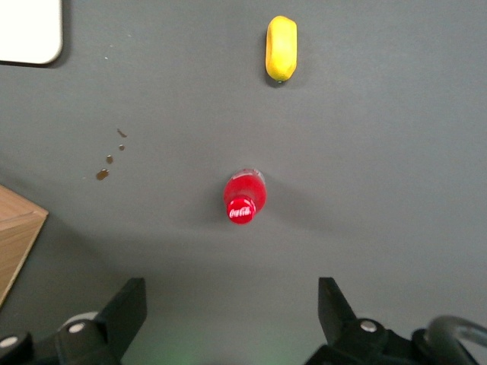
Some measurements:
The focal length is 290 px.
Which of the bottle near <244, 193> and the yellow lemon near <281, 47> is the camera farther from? the yellow lemon
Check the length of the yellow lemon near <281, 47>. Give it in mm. about 83 mm
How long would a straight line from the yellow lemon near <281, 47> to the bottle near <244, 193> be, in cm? about 21.7 cm
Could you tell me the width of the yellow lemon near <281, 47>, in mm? about 40 mm
